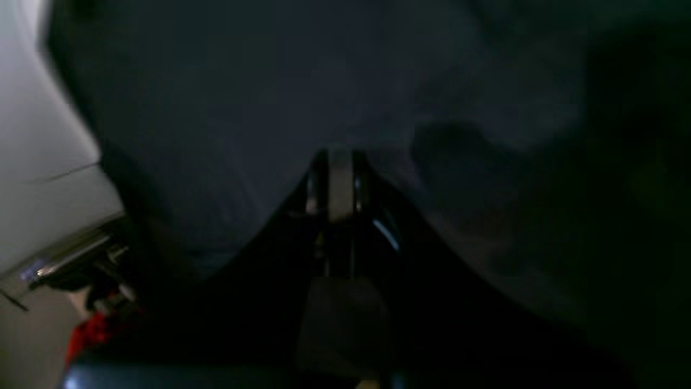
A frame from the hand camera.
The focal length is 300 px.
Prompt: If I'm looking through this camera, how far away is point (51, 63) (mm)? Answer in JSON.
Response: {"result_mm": 452}

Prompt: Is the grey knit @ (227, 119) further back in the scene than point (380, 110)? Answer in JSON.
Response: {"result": true}

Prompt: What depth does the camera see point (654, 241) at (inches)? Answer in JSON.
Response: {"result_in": 5.4}

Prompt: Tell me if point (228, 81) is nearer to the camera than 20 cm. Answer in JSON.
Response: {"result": false}

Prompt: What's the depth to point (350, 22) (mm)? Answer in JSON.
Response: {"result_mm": 169}

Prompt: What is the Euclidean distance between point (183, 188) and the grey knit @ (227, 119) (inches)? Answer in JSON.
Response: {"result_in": 7.0}

